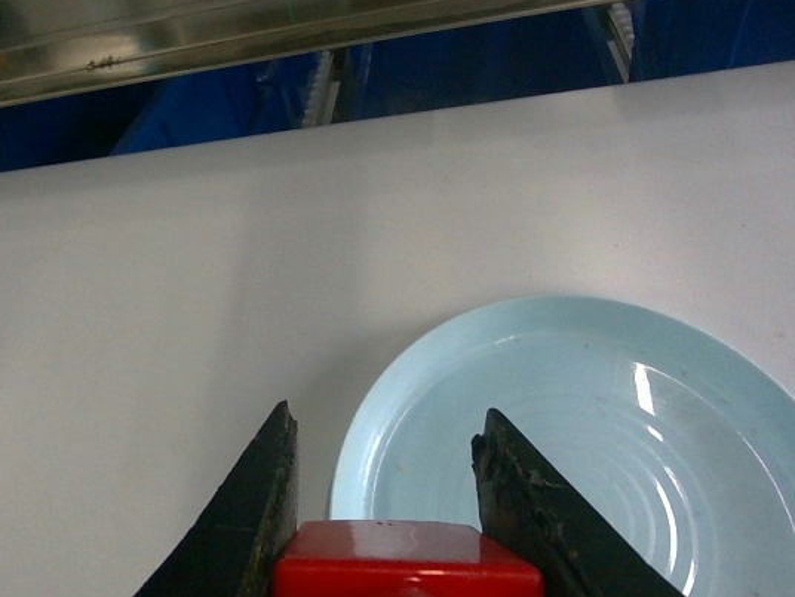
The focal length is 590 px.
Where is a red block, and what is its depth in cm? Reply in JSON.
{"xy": [347, 575], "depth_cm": 7.0}
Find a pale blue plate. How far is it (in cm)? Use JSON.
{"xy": [654, 418], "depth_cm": 24.5}
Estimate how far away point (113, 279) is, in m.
0.376
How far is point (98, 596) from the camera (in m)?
0.265
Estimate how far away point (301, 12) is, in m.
0.308
